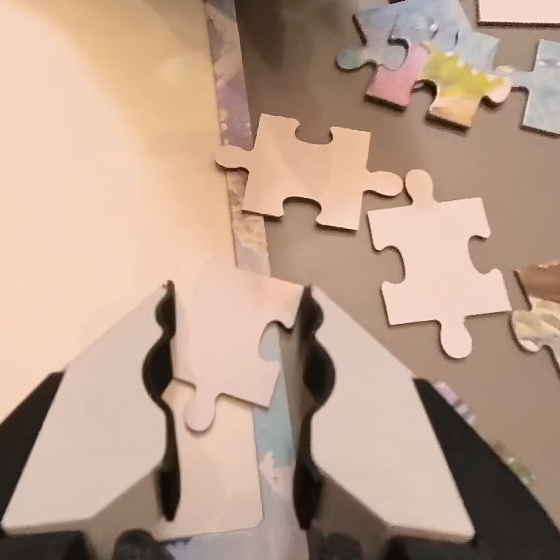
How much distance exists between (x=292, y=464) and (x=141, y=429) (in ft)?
0.260

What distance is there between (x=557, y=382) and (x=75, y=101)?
224mm

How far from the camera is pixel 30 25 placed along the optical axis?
190 mm

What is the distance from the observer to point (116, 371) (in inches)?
3.43

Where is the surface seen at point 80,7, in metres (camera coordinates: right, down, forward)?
(-0.094, -0.125, 0.195)

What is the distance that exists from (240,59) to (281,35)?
22mm

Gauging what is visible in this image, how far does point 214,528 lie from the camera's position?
12.7 centimetres

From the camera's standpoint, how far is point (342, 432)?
7.7cm

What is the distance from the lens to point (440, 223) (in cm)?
16.9

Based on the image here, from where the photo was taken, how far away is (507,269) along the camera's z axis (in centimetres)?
16.6

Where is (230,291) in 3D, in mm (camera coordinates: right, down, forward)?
(-20, 6, 153)

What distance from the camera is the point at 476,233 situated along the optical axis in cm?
16.9

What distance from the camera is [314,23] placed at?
0.655ft
